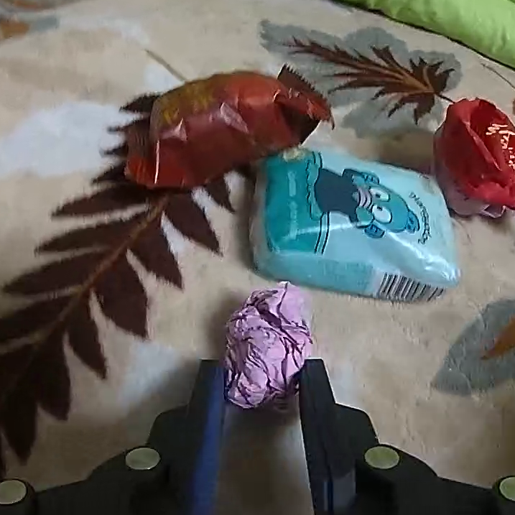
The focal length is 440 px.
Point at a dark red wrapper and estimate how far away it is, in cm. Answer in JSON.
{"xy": [215, 126], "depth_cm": 14.0}
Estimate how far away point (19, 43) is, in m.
0.165
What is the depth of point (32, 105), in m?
0.153
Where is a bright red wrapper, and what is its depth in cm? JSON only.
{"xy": [492, 159], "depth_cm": 15.7}
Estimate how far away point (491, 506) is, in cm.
6.5
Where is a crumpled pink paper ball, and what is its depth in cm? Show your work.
Position in the image: (267, 345)
Edge pixels: (261, 290), (271, 403)
Apparent size = √((271 - 261)² + (403 - 290)²) = 113 px
Real size ≈ 3.2 cm
Depth = focal length × real size / apparent size = 440 × 3.2 / 113 = 12.5 cm
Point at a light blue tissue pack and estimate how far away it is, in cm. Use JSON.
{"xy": [352, 223], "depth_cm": 14.3}
